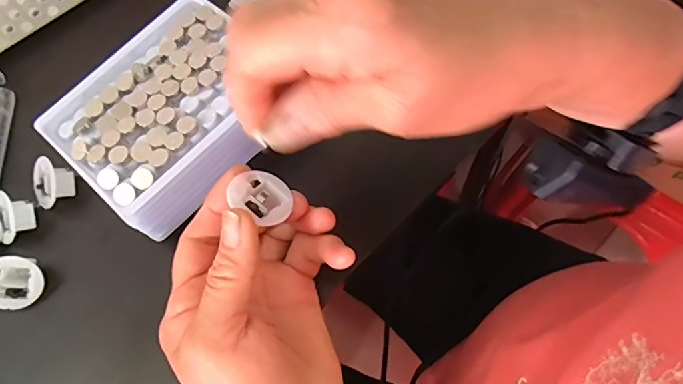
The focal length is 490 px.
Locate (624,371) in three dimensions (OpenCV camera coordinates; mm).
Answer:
(122, 77, 213)

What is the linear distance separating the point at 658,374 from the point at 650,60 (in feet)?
0.417

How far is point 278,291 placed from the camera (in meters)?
0.262

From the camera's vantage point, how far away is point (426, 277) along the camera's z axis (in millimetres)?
557

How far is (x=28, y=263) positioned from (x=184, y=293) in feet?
0.396

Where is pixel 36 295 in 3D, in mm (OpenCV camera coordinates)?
(-186, 63, 293)

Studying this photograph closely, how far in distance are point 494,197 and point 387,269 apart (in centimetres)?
14.5

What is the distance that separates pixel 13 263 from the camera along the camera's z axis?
0.287 m

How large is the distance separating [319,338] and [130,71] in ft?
0.633

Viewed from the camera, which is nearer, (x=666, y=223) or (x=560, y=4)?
(x=560, y=4)

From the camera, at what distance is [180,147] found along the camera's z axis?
0.881ft

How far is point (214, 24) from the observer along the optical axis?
301 mm

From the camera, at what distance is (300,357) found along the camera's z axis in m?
0.240

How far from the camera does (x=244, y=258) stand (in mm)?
223

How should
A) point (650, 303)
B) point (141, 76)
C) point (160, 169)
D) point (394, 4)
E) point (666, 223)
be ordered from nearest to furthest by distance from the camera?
1. point (394, 4)
2. point (650, 303)
3. point (160, 169)
4. point (141, 76)
5. point (666, 223)

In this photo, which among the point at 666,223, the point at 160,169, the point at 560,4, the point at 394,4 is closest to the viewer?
the point at 394,4

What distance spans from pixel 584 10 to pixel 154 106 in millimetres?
222

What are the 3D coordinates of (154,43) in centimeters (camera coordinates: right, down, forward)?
(-11.9, -9.4, 30.6)

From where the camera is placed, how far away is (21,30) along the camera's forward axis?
1.196 ft

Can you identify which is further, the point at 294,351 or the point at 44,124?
the point at 44,124

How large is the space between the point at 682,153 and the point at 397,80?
0.202m

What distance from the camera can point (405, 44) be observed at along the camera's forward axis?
0.155 metres
